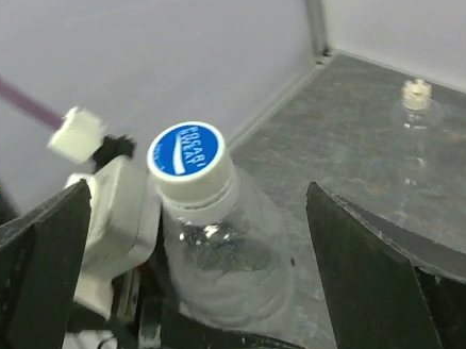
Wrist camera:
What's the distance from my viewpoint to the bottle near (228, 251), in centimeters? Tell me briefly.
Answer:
Roughly 17.3 centimeters from the viewpoint.
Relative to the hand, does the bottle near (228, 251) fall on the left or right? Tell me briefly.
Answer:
Right, no doubt.
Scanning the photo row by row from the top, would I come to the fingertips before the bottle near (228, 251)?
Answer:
Yes.
